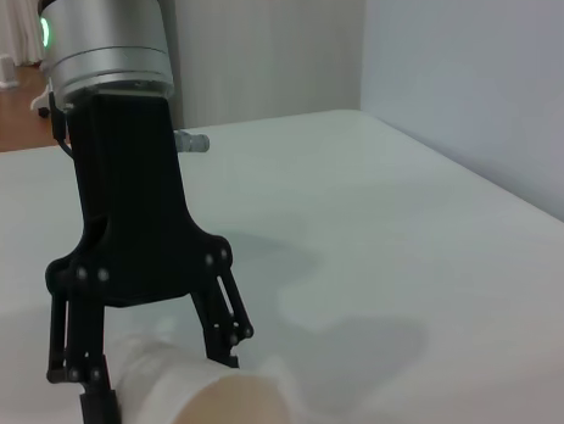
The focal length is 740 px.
Input: Distance from pixel (339, 23) to pixel (317, 146), in centimeters?
Output: 35.7
Input: Distance from pixel (253, 314) to pixel (434, 4), in centimeters?
Output: 38.9
Input: Distance from pixel (370, 367) to pixel (412, 219), in centimeters?
Output: 20.3
